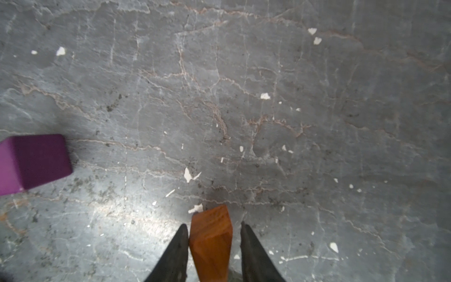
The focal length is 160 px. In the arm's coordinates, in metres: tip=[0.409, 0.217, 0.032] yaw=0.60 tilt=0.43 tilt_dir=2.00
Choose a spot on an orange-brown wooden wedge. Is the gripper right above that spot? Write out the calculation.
Orange-brown wooden wedge: pixel (212, 269)
Going straight down, the gripper lands at: (218, 231)
Gap right in the picture ~ -0.003 m
Gap up in the picture ~ -0.012 m
Picture right, in the arm's axes = (cos(yaw), sin(yaw)) = (cos(0.60), sin(0.60)) = (0.825, 0.565)
Picture up, in the arm's axes = (-sin(yaw), cos(yaw)) = (-0.565, 0.825)
Move = gap right * picture right + gap up * picture up = -0.003 * (0.825, 0.565) + (-0.012) * (-0.565, 0.825) = (0.004, -0.012) m
New position = tip + move = (0.409, 0.217) + (0.004, -0.012) = (0.413, 0.205) m
Length of the move = sqrt(0.004**2 + (-0.012)**2) = 0.013 m
Lined up (within 0.02 m)? 0.013 < 0.02, so yes
